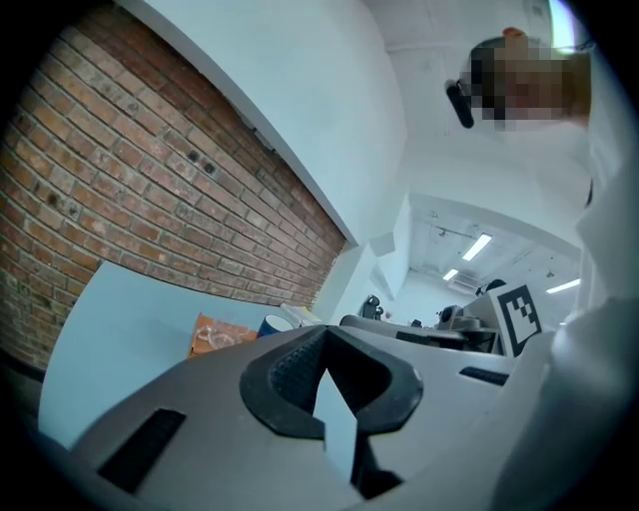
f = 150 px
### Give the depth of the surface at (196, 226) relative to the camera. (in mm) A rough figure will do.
~449 millimetres.

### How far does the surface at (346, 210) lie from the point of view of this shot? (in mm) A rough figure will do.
~915 millimetres.

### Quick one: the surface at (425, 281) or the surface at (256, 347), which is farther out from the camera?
The surface at (425, 281).

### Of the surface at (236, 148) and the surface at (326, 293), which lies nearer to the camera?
The surface at (236, 148).

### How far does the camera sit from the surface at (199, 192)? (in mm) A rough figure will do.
~421 millimetres.

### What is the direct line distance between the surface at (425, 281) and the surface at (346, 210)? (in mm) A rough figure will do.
~5231 millimetres.

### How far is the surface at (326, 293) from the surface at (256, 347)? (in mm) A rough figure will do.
~1157 millimetres.

